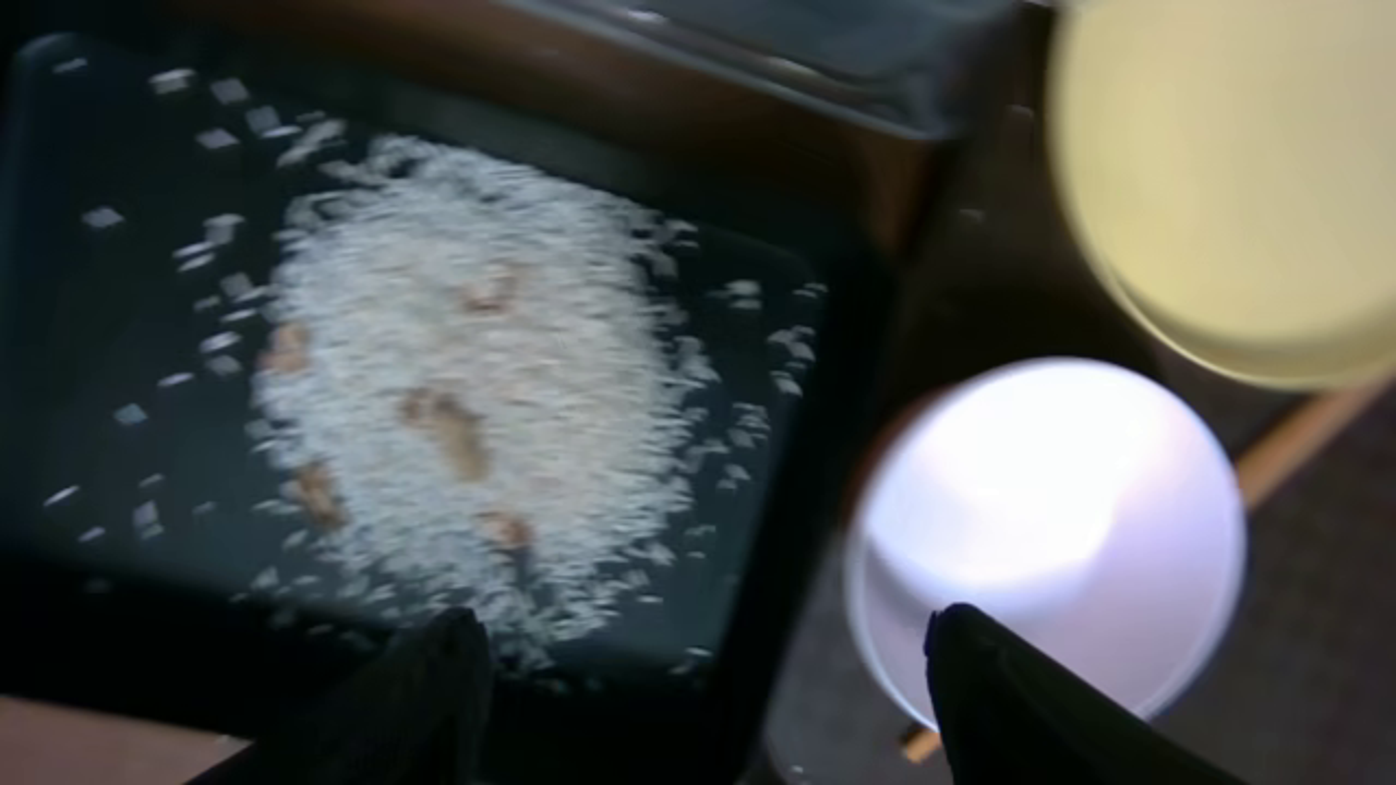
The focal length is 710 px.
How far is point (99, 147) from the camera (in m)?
0.206
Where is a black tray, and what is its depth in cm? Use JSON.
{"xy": [134, 642], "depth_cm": 22.2}
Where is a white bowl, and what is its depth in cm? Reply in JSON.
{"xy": [1050, 502], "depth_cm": 24.8}
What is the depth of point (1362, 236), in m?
0.248
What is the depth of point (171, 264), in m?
0.212
